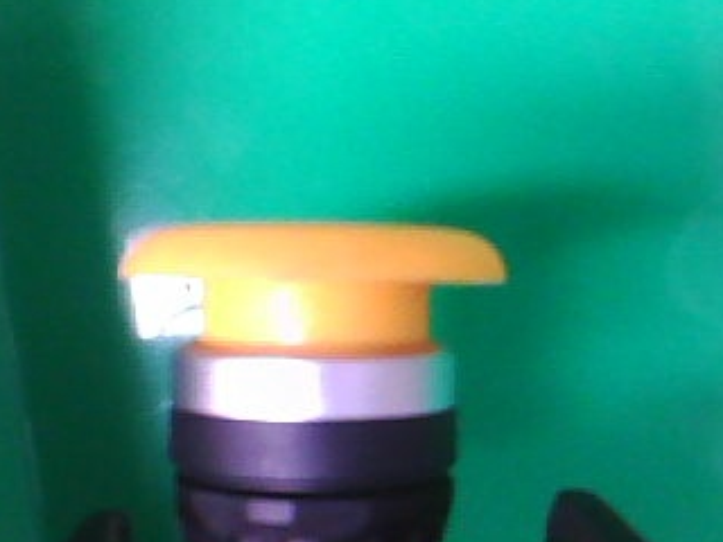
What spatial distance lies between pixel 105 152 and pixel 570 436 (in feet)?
0.264

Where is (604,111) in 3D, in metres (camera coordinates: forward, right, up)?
(0.165, 0.036, 0.024)

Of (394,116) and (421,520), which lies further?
(394,116)

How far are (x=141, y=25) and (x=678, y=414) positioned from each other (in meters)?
0.098

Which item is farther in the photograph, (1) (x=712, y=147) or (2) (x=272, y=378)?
(1) (x=712, y=147)

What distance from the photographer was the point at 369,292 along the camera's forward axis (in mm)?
96

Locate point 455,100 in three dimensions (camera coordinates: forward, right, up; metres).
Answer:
(0.164, 0.014, 0.025)

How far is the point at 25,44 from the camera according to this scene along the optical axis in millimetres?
161

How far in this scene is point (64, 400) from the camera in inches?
6.39

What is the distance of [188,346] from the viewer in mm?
100

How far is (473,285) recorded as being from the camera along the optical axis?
16.3 centimetres

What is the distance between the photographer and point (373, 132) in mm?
163

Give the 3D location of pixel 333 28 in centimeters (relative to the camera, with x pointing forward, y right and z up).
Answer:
(16.3, -0.4, 3.6)

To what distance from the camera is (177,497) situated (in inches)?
3.95

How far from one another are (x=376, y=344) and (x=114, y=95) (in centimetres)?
8.2

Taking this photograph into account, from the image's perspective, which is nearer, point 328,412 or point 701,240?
point 328,412

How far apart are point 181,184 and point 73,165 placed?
16mm

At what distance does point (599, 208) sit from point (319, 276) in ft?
0.272

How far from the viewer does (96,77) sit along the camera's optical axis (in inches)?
6.36

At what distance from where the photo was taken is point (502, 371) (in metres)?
0.164

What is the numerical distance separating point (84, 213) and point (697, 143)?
9.1 centimetres
